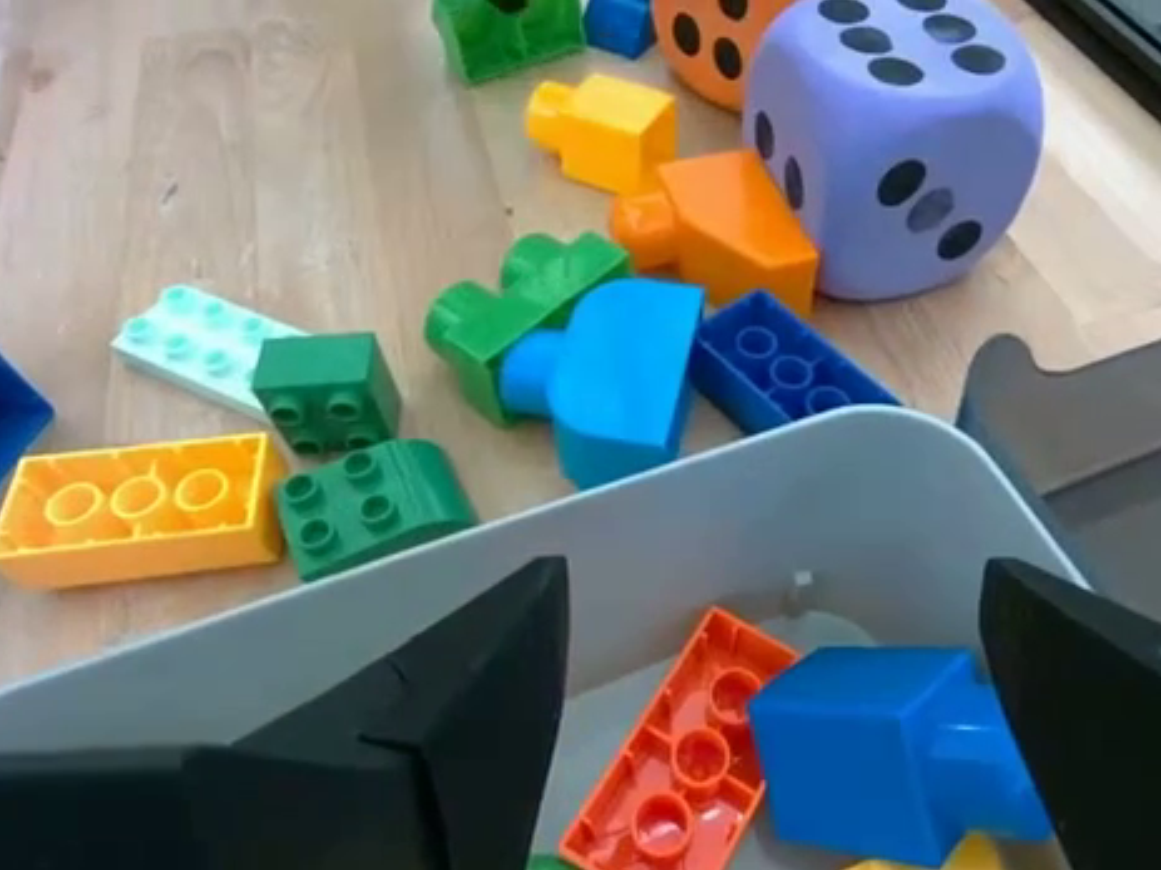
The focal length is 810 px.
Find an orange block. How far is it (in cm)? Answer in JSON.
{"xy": [708, 231], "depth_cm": 27.2}
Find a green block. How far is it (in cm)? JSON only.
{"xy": [379, 500], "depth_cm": 21.8}
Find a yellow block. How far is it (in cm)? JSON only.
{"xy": [156, 510], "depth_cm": 21.2}
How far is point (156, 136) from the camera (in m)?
0.339
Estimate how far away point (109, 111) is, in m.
0.347
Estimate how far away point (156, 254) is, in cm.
29.8
